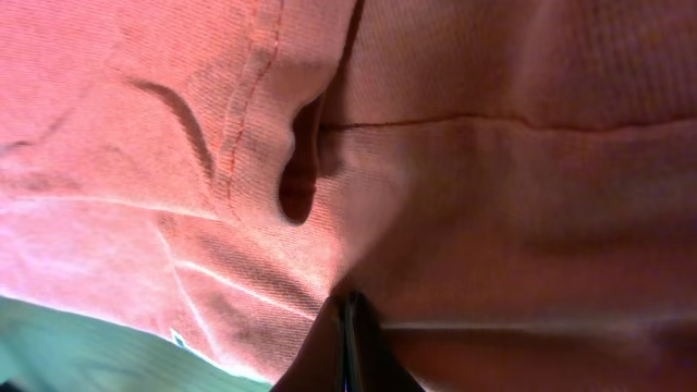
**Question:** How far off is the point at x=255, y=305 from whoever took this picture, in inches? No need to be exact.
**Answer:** 5 in

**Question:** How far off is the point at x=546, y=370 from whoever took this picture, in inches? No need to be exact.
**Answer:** 3 in

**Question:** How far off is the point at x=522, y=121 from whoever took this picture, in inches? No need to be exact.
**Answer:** 3 in

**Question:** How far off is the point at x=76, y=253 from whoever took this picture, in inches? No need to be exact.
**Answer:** 6 in

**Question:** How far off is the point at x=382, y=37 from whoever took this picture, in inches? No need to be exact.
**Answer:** 3 in

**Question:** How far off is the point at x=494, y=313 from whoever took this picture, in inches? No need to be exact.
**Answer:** 3 in

